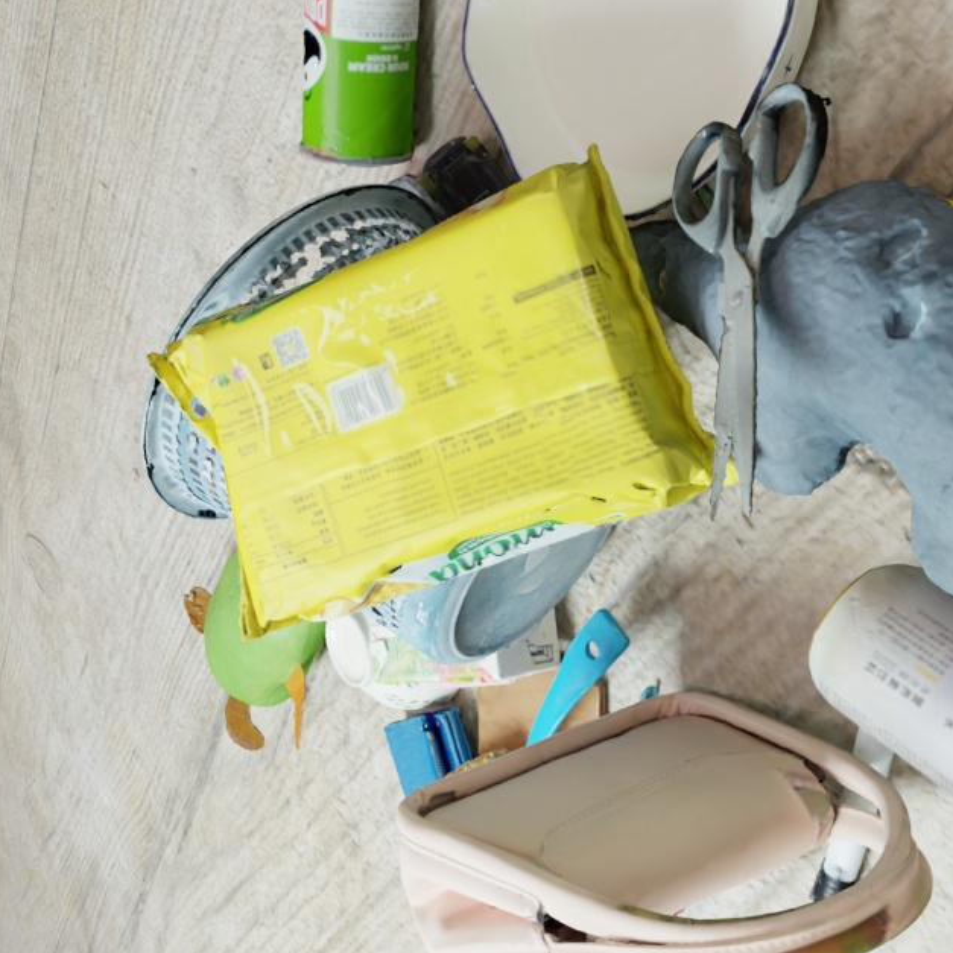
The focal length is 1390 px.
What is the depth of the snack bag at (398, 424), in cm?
61.9
